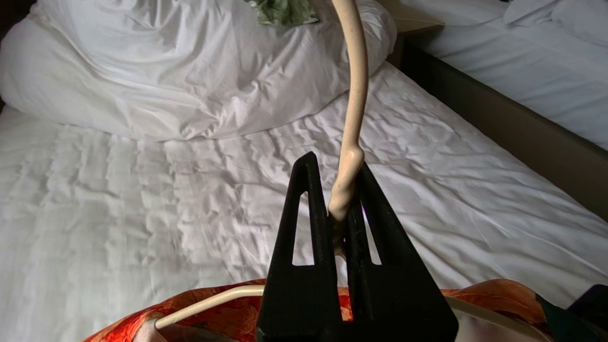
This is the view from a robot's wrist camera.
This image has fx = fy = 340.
In terms of distance to the camera, which is greater: the spot at 208,85 or the spot at 518,77?
=> I think the spot at 518,77.
i need the depth for the spot at 62,179
(Unit: centimeters) No need to be exact.
=> Depth: 73 centimetres.
Determine whether the spot at 154,134 is located at a distance greater than 120 centimetres from the camera.
=> No.
Which one is deeper in the image, the spot at 522,170 or the green-and-white cloth near 278,3?
=> The green-and-white cloth near 278,3, I'd say.
What distance separates the spot at 509,142 from the camera, in centimeters? No need to be exact.
=> Approximately 144 centimetres.
Estimate the camera's range to the spot at 464,50. (Unit: centimeters) No need to be exact.
=> Depth: 149 centimetres.
How far do you reckon the green-and-white cloth near 278,3 is from the spot at 509,142, in centimeters? No need to be exact.
=> About 118 centimetres apart.
